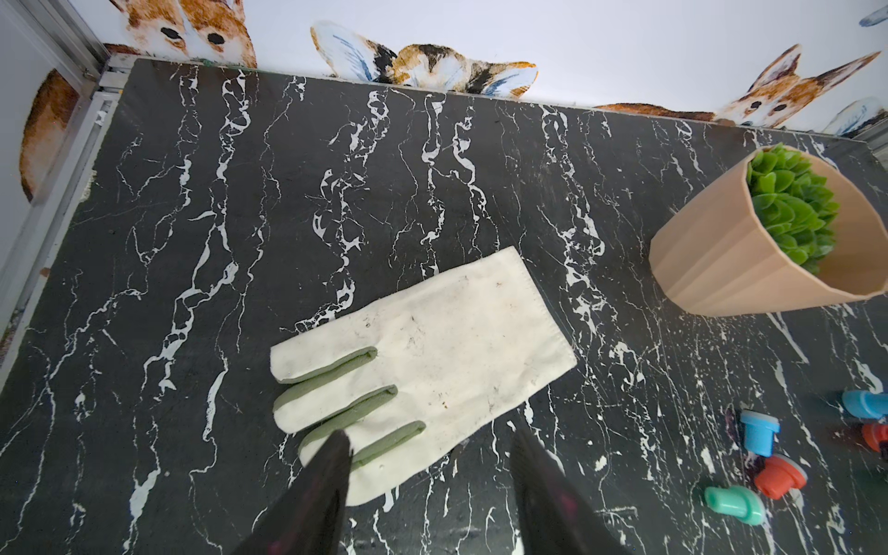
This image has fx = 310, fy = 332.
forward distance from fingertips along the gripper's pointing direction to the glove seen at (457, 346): 0.163 m
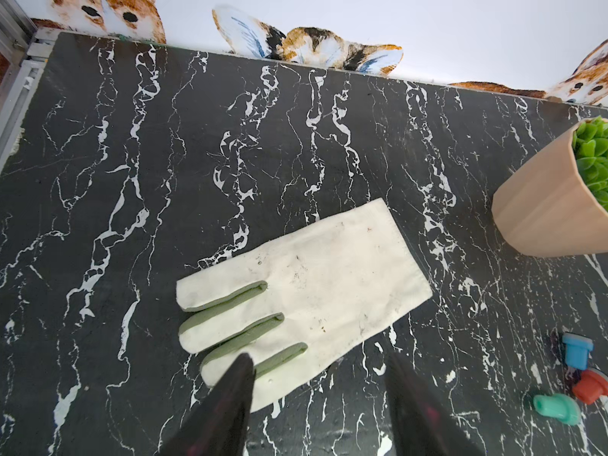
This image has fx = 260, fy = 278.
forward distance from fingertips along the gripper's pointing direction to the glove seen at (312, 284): 0.155 m
